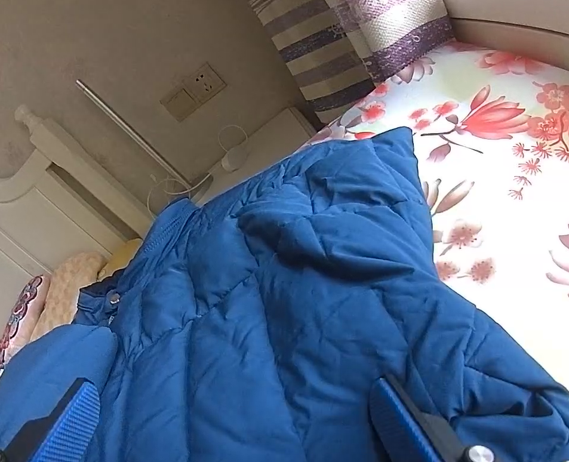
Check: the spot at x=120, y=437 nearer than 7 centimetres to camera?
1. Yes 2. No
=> 2
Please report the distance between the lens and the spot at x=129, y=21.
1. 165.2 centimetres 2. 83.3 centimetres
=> 2
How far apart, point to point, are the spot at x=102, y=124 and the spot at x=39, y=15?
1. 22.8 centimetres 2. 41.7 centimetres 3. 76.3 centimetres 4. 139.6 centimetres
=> 2
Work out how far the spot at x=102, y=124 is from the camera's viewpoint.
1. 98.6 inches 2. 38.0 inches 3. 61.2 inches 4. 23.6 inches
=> 2
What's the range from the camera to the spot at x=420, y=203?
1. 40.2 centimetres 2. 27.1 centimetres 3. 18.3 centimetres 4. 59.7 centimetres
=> 3
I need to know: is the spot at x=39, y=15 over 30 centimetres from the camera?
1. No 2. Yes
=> 2
